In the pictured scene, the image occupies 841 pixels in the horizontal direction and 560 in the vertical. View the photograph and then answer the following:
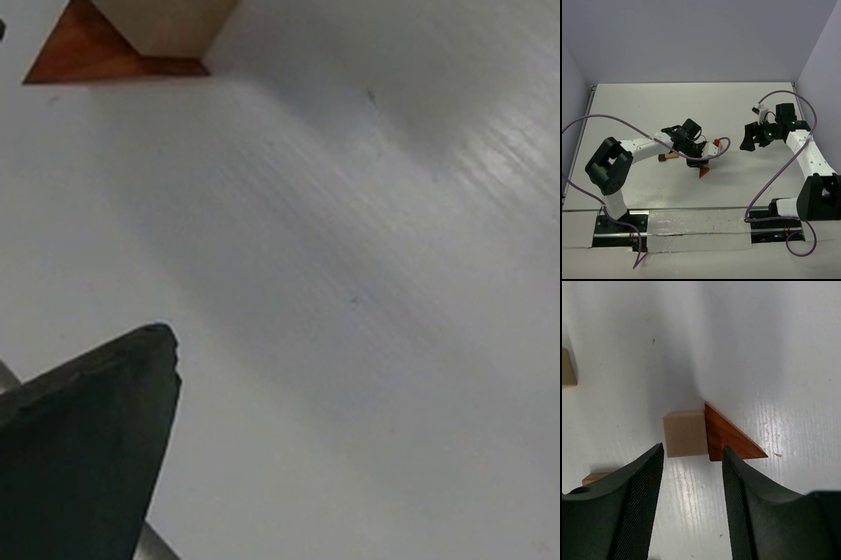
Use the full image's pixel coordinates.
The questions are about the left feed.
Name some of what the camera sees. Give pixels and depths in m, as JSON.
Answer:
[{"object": "wedge", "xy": [90, 52], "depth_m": 0.320}]

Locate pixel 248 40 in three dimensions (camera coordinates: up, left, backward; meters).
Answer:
(0.080, 0.010, -0.311)

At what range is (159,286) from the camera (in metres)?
0.35

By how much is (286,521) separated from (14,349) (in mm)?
140

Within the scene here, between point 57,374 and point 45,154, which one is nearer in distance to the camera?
point 57,374

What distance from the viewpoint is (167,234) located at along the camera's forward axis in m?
0.35

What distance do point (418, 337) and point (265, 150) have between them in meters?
0.08

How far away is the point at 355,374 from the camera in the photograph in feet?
1.02

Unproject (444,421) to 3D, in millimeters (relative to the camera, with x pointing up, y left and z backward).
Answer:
(-46, -53, -294)

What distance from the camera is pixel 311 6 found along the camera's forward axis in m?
0.29

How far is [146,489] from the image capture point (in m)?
0.14

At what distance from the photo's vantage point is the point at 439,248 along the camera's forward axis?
0.932ft

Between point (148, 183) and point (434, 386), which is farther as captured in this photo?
point (148, 183)

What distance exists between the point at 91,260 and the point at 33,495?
0.27m

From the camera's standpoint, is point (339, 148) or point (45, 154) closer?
point (339, 148)

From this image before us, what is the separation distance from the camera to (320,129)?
0.988ft

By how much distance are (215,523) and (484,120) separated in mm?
187

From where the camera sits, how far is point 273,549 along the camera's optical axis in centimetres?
34.6
